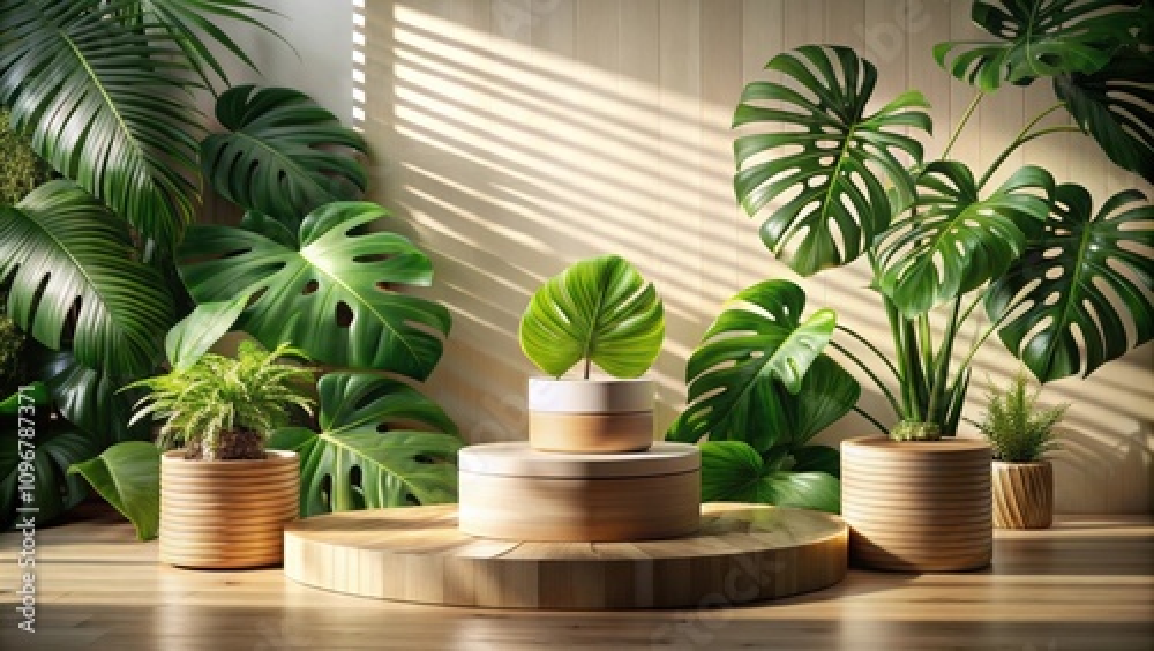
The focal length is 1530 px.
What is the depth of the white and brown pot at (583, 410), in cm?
448.4
